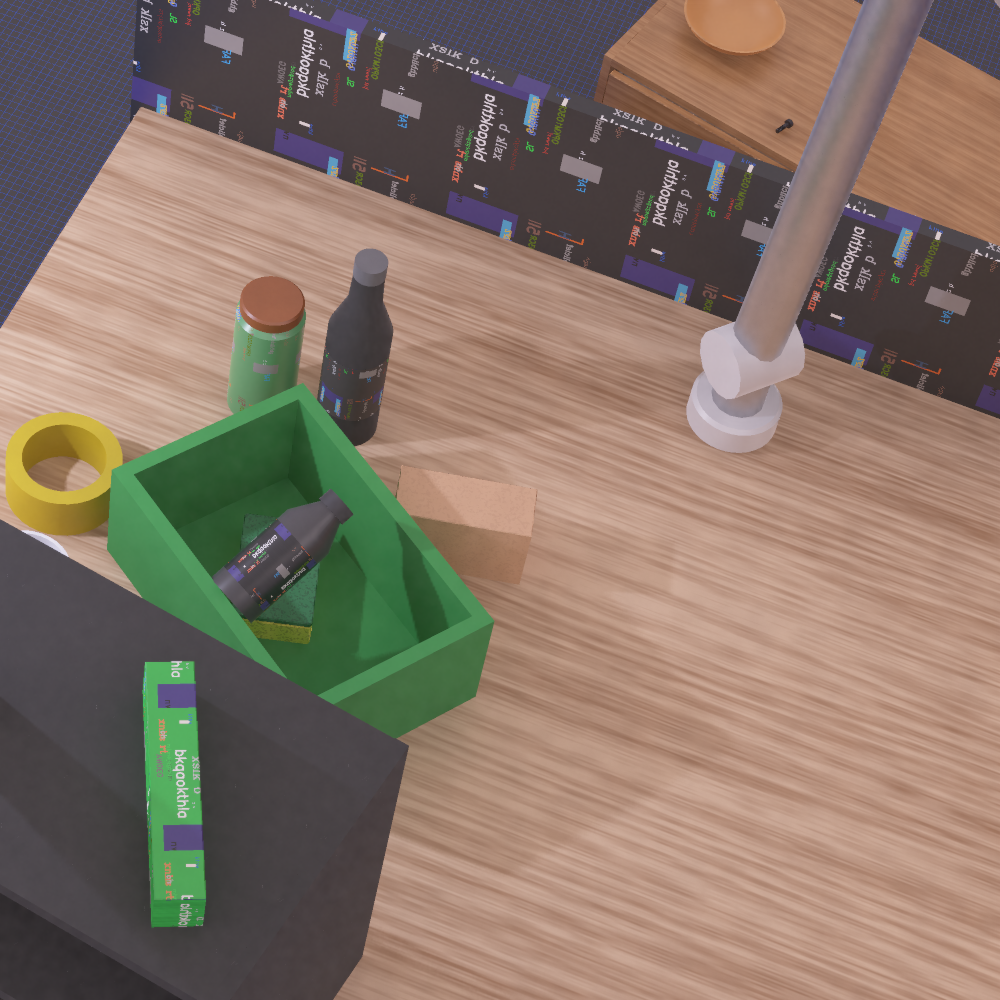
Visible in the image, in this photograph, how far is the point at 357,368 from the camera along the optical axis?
262.7 centimetres

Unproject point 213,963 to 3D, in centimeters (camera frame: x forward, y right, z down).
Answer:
(200.9, -20.0, 32.3)

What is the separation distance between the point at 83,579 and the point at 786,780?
71.1cm

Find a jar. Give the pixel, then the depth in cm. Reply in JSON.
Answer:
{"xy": [266, 341], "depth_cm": 261.4}

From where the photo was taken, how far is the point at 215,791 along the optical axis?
2.092 m

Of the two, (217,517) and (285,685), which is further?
(217,517)

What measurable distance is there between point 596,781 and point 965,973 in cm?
35.8

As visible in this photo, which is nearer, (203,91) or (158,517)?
(158,517)

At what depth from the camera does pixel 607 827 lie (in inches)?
98.84

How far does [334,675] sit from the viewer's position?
2.561 metres

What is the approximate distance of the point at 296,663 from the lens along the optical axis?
2.563m

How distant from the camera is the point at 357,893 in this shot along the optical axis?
7.349 feet

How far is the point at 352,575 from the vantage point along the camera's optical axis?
262.8 centimetres

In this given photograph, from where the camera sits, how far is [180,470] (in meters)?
2.559

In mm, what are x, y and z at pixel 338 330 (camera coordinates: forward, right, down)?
(2607, -146, -153)

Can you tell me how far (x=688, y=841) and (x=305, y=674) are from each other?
14.50 inches

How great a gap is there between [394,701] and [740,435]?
48.7 centimetres
